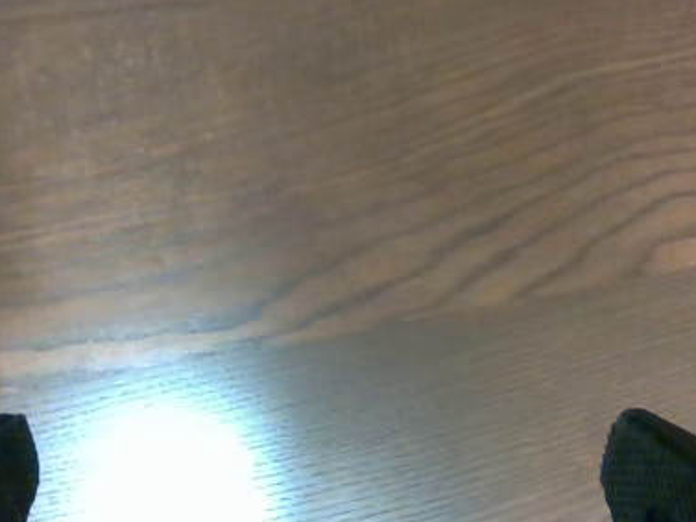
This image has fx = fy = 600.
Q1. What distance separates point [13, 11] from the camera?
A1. 30.0 centimetres

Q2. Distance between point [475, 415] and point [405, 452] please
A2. 4.6 centimetres

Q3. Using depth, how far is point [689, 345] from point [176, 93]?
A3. 33.2 centimetres

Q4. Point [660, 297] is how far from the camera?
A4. 36.2 centimetres

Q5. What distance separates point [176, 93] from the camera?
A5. 31.5 centimetres

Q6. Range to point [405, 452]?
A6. 35.5 centimetres

